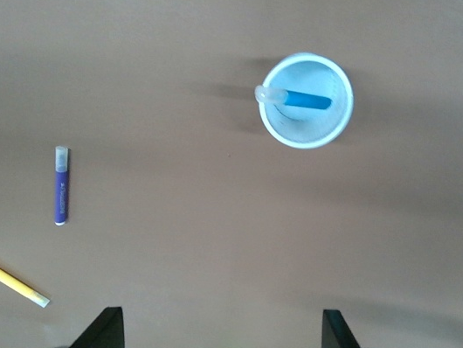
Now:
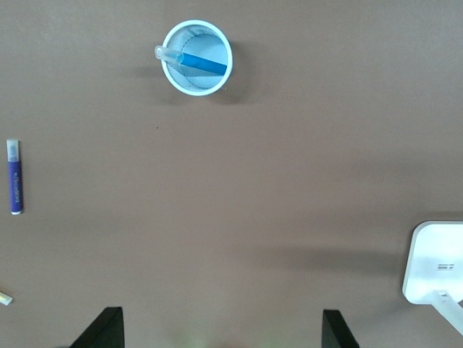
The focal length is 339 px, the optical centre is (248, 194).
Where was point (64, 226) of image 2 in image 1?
[110, 243]
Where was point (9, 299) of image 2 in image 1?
[46, 301]
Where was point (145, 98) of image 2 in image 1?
[221, 121]
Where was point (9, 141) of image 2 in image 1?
[58, 149]
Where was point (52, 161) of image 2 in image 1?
[105, 175]
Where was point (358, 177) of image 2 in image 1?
[453, 240]
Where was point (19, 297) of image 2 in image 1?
[56, 301]
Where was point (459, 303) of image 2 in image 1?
out of view
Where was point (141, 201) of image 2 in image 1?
[198, 230]
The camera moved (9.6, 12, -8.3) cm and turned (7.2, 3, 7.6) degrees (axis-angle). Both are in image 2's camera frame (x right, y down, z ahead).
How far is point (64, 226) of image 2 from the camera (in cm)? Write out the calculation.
Match in image 1: (110, 243)
Lens distortion: small
Without the rotation = (110, 243) rotated by (-7.2, -3, -7.6) degrees = (95, 309)
Disparity in y = 309 - 226 = 83 px
Pixels from centre = 309 - 194 = 115 px
Depth = (focal length × move down - pixels from centre × move ahead) / disparity = (339 × 12 - 115 × (-8.3)) / 83 = (4068 - (-954.5)) / 83 = 5022.5 / 83 = 60.5 cm
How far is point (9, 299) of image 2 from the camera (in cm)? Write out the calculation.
Match in image 1: (46, 301)
Lens distortion: small
Without the rotation = (46, 301) rotated by (-7.2, -3, -7.6) degrees = (29, 385)
Disparity in y = 385 - 299 = 86 px
Pixels from centre = 385 - 194 = 191 px
Depth = (focal length × move down - pixels from centre × move ahead) / disparity = (339 × 12 - 191 × (-8.3)) / 86 = (4068 - (-1585.3)) / 86 = 5653.3 / 86 = 65.7 cm
